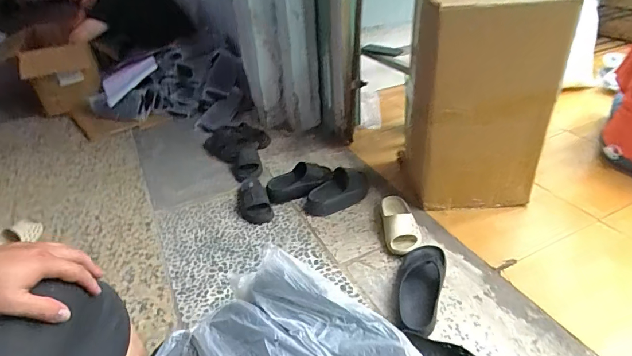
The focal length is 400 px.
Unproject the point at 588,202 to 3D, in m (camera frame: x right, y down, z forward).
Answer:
(0.787, 0.070, 1.159)

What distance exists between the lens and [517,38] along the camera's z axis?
0.92m

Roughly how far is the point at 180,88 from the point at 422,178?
3.803 feet

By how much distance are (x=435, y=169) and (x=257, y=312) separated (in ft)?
2.33

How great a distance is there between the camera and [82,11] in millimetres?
1831

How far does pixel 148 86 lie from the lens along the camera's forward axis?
1.75 m

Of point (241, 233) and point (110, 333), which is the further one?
point (241, 233)

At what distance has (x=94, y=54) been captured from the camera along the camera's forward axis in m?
1.70

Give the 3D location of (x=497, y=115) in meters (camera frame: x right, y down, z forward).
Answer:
(0.464, -0.159, 1.025)

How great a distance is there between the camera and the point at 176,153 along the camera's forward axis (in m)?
1.55

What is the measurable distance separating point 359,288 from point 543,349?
406mm

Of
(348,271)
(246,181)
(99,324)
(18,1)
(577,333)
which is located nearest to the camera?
(99,324)

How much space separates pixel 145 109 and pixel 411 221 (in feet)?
4.34

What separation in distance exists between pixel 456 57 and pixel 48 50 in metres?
1.57

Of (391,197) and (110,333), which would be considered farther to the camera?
(391,197)

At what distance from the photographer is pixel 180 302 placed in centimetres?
99.1

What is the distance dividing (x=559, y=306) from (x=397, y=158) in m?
0.69

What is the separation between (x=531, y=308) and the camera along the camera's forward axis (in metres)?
0.90

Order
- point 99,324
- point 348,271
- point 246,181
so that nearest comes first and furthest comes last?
point 99,324 < point 348,271 < point 246,181

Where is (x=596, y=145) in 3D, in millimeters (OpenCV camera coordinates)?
(1007, -116, 1441)

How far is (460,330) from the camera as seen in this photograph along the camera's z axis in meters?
0.88

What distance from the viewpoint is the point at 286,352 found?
0.57 m

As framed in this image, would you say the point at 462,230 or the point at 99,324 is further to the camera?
the point at 462,230
